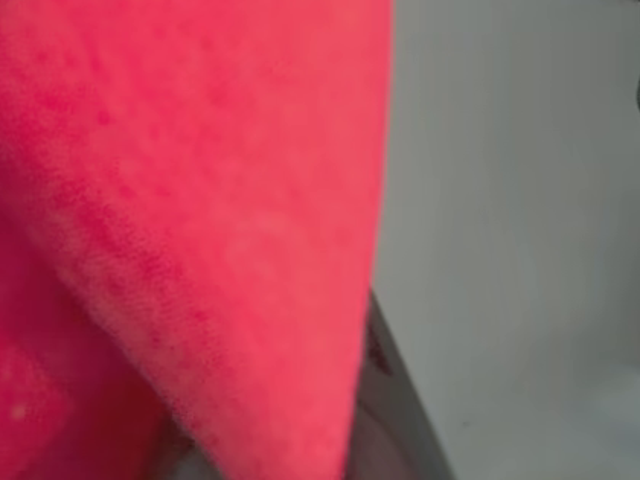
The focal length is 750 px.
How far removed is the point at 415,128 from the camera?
924mm

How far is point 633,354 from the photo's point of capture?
1.270 meters

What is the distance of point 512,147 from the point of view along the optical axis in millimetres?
1045

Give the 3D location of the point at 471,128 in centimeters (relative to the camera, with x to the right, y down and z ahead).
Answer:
(19.7, -14.6, 99.1)

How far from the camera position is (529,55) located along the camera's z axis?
1049 mm

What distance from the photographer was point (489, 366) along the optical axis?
105.3cm

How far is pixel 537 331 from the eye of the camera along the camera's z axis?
111.2 cm

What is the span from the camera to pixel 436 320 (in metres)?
0.980

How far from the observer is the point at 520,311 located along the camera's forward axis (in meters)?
1.086

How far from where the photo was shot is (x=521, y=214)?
1.070m
